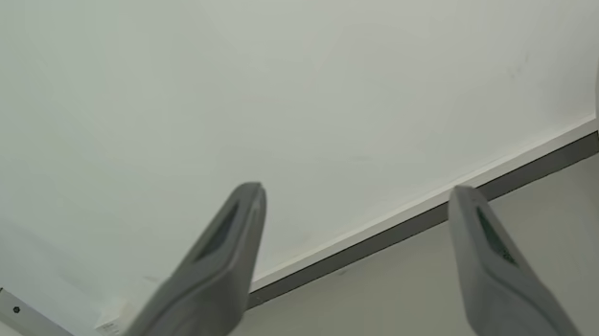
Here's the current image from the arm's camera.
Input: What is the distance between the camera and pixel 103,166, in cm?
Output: About 86.1 centimeters.
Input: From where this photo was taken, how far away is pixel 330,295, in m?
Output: It's roughly 0.887 meters from the lens.
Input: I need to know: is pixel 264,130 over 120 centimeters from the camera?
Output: no
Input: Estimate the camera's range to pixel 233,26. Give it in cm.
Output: Its depth is about 68.1 centimeters.
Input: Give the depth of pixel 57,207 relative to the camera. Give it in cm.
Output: Around 93.4 centimeters.
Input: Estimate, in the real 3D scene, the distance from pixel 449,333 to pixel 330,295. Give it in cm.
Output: approx 28.5 centimeters
